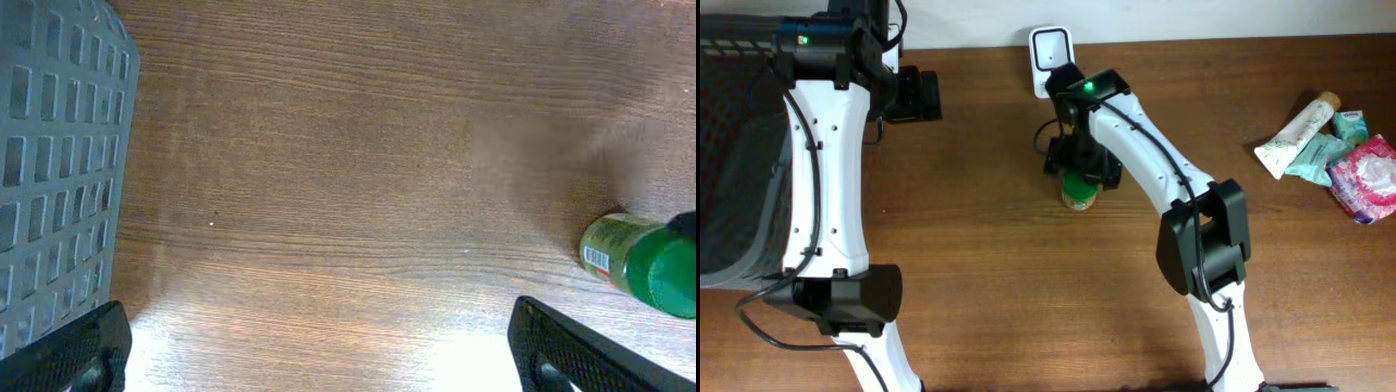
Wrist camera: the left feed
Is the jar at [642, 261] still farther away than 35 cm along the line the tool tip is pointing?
No.
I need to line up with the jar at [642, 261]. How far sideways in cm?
Right by 23.8 cm.
